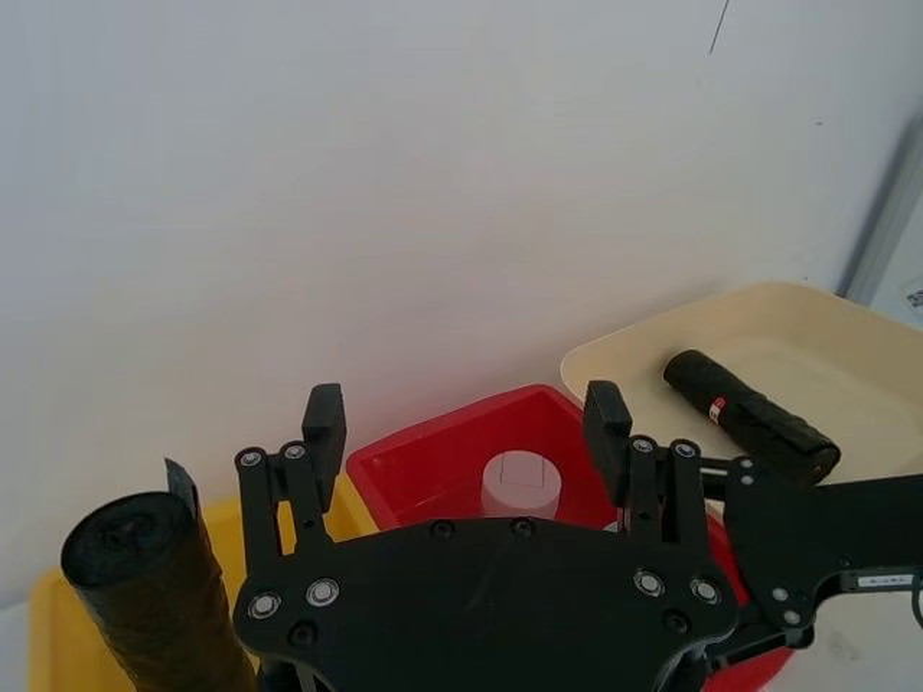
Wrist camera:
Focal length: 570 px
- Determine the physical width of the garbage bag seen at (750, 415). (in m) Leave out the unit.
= 0.05
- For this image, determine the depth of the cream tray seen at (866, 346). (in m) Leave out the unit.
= 0.62
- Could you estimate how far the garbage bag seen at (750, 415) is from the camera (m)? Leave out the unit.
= 0.51
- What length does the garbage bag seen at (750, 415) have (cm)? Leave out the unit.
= 17
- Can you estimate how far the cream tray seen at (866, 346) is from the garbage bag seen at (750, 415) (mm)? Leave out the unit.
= 224
